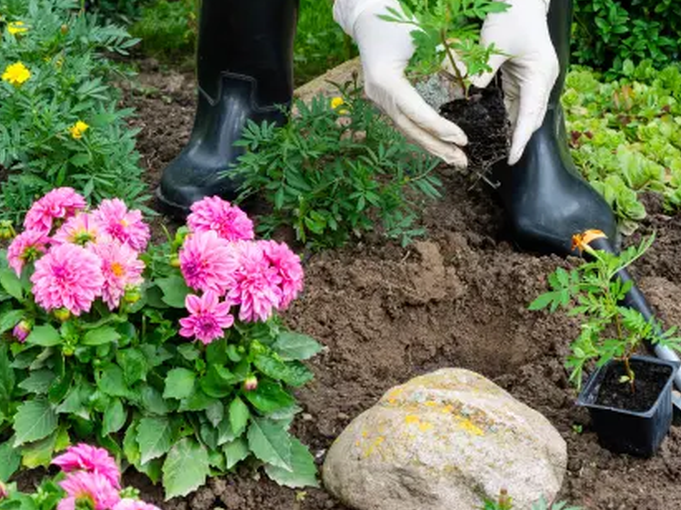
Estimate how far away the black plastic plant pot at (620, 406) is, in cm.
240.0
